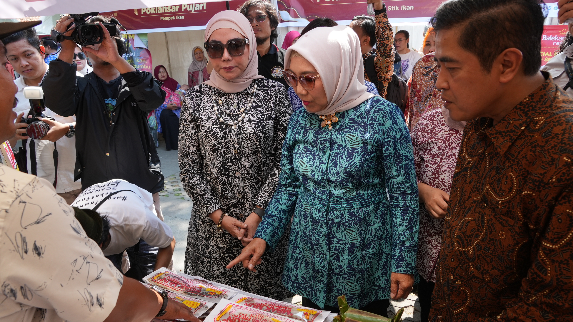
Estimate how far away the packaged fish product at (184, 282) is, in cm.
153.1
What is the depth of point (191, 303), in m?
1.415
